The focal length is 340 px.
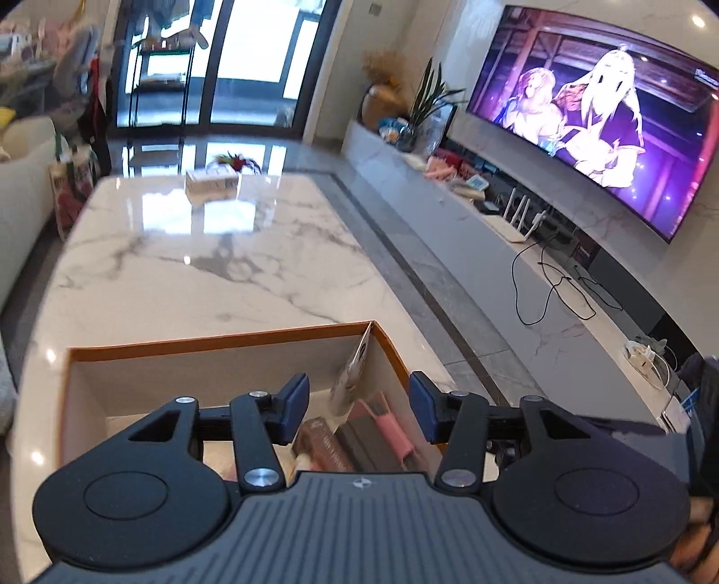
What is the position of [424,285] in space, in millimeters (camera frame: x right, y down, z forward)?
(265, -64, 1383)

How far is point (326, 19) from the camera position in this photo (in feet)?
6.34

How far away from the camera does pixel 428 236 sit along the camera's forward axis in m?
1.65

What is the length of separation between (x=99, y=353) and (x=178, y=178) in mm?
643

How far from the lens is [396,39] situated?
2.04 meters

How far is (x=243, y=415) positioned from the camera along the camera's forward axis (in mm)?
85

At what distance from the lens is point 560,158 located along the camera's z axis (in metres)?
1.06

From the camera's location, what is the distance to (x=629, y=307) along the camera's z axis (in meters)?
1.13

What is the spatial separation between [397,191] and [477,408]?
74.64 inches

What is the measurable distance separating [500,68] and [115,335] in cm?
174.2

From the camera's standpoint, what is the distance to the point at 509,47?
1.13 meters

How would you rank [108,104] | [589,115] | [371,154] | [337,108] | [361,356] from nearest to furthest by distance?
1. [361,356]
2. [589,115]
3. [108,104]
4. [371,154]
5. [337,108]

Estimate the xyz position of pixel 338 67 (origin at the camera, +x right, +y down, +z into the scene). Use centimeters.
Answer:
(-17.8, -180.2, 213.7)

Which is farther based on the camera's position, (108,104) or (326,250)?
(108,104)

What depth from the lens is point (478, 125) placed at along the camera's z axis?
5.102ft

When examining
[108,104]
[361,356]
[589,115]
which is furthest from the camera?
[108,104]

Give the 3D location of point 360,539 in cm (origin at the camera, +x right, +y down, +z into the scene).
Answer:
(0.0, 3.9, 4.4)

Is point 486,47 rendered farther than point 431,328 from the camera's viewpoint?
Yes

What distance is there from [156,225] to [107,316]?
0.796 ft

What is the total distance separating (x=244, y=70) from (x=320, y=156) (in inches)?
39.25

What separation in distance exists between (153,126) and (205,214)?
6.544 ft

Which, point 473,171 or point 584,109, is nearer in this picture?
point 584,109

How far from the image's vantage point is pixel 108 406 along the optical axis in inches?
10.08
